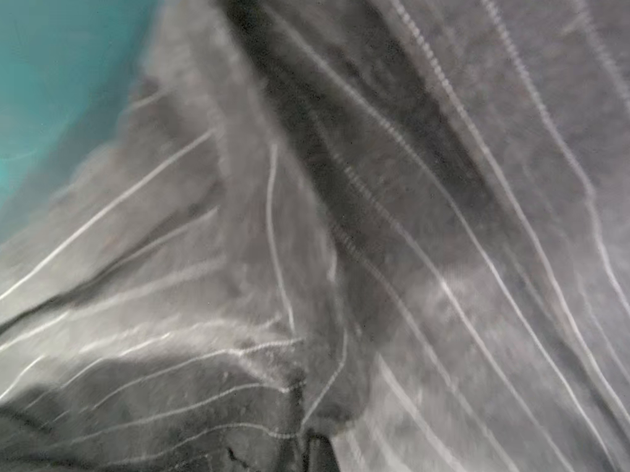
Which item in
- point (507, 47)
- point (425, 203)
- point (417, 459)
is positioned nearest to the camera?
point (507, 47)

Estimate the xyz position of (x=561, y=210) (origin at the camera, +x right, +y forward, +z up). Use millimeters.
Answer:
(50, 88, 5)

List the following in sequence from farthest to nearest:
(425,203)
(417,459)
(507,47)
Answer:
1. (417,459)
2. (425,203)
3. (507,47)

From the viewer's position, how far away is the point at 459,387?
4.51 inches

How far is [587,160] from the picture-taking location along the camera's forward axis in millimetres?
82

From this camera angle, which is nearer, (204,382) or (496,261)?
(496,261)

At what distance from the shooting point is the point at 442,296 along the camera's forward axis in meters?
0.105

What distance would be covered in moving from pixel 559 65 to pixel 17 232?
14.2 centimetres

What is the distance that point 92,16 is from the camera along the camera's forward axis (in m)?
0.089

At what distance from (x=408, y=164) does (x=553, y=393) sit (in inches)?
2.74

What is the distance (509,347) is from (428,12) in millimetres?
77

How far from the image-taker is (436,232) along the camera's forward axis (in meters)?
0.098

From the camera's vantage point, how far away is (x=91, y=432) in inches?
5.71

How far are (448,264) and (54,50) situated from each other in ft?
0.345

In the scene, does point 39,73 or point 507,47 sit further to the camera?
point 39,73

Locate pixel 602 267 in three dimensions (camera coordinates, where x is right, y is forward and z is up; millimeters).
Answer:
(60, 92, -6)

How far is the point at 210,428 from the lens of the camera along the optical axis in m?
0.133

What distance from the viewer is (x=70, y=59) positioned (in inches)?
3.73

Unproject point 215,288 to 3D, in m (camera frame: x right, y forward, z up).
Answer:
(-0.026, 0.107, -0.013)

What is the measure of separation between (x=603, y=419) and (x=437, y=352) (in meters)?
0.045

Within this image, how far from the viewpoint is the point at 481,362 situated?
0.365ft

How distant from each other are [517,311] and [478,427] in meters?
0.035

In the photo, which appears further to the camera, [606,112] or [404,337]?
[404,337]
